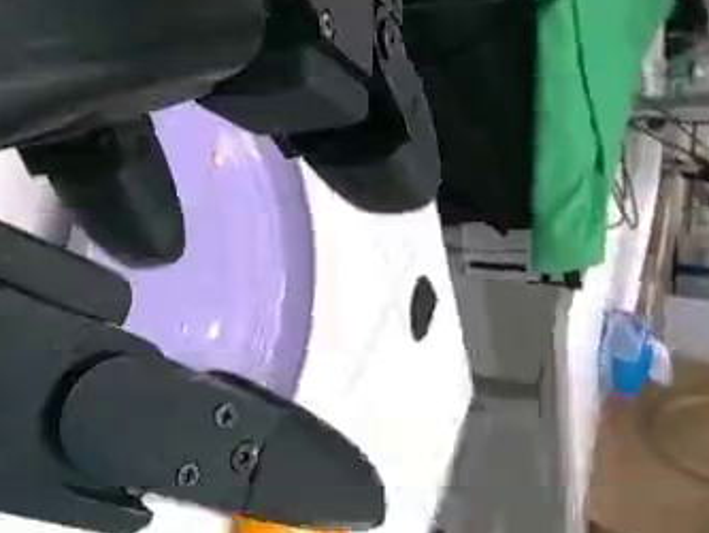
direct distance pixel <684, 467>–pixel <650, 13> (m): 0.711
direct distance pixel <501, 267>–pixel <569, 337> (m): 0.144
direct distance pixel <680, 395>–pixel <160, 527> (m): 1.189
depth reading for pixel <684, 467> (m): 1.365
